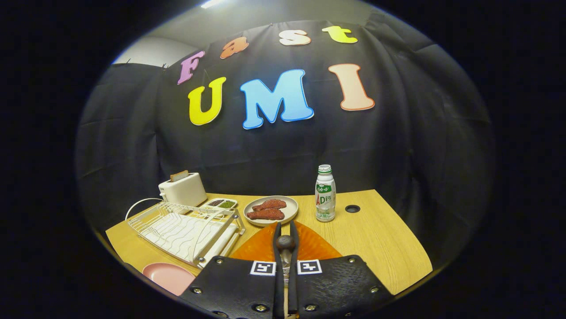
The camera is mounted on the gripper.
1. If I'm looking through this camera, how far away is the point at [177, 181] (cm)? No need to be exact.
Approx. 50 cm.
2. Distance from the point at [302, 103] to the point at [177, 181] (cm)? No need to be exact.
Approx. 69 cm.
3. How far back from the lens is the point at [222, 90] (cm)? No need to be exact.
Approx. 66 cm.
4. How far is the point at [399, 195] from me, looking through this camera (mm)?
Approx. 596 mm.
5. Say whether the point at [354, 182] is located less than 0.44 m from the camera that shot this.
No.
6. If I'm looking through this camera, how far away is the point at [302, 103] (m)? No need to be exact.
Approx. 0.60 m.
